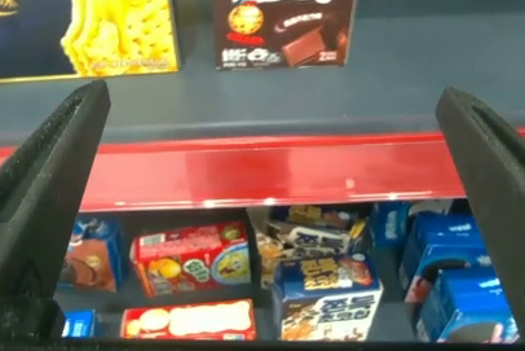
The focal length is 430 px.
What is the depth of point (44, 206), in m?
0.08
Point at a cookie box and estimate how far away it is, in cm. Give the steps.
Pixel: (211, 320)
Edge pixels: (123, 319), (254, 319)
Size in the image = 254 - 123 = 131 px
Actual size: about 15.5 cm
Distance from the camera = focal length * actual size / size in the image = 430 * 15.5 / 131 = 50.9 cm
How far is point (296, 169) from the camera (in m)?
0.25
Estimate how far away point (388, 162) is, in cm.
24.8
